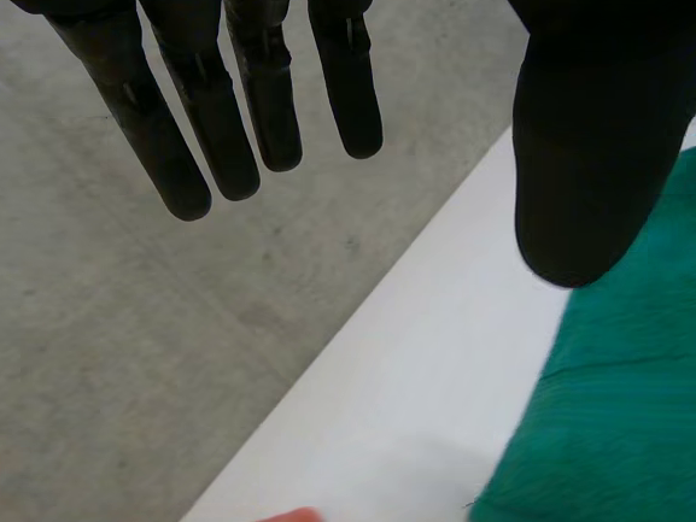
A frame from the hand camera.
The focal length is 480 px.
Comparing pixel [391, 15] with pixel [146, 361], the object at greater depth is pixel [391, 15].
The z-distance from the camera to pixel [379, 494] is 34.5 centimetres.
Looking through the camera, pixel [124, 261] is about 58.3 centimetres away.
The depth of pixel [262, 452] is 55.4 centimetres.
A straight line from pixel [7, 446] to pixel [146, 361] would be 16.3 centimetres long.
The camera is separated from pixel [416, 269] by 66.3 centimetres.
